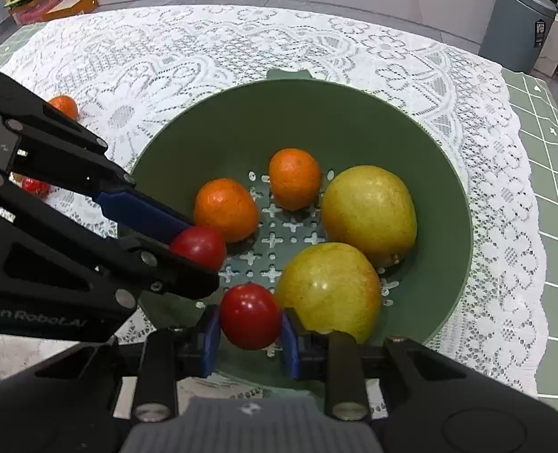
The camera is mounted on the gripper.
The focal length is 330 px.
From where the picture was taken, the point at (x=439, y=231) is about 188mm away.
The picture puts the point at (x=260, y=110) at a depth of 233mm.
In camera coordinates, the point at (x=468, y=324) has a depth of 216mm.
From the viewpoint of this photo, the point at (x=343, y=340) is 97mm away.
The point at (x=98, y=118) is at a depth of 331mm.
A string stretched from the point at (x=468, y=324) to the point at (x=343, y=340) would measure 176mm.
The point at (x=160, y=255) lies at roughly 122mm from the camera.
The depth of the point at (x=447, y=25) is 1163mm.
